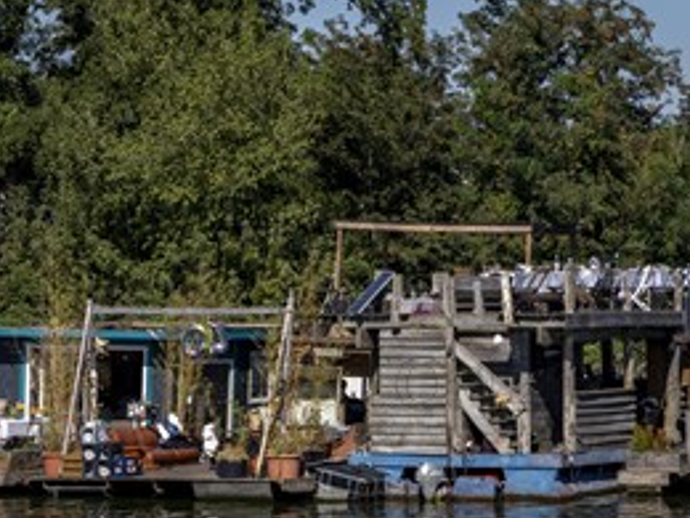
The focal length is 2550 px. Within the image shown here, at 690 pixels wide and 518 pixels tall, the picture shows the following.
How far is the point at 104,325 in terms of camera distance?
221ft

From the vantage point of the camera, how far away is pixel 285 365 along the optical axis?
58.7 meters

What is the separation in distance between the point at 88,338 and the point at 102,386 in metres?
7.87

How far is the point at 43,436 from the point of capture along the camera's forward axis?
61315 mm

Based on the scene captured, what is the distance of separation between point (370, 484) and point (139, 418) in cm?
832

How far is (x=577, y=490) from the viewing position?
56.8 m

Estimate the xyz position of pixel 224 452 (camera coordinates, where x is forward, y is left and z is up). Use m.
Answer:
(58.90, 2.77, -4.45)

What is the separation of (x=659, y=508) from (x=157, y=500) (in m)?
11.2

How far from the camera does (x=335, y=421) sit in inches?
2584

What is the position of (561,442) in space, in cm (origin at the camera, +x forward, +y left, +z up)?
(5913, -502, -425)

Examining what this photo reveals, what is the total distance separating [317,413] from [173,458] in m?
5.05

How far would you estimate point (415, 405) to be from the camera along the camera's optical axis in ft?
188

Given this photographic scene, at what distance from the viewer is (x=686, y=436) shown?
59263 mm

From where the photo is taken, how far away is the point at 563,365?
188 feet

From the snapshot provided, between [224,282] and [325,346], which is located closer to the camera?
[325,346]

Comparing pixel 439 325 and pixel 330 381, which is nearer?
pixel 439 325

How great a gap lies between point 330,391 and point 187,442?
426 inches

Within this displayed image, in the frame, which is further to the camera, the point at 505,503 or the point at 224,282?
the point at 224,282

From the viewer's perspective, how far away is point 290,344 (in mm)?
59386

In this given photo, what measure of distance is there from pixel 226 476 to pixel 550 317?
8.01 meters

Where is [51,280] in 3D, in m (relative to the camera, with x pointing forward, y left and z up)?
(80.04, 9.14, -0.66)
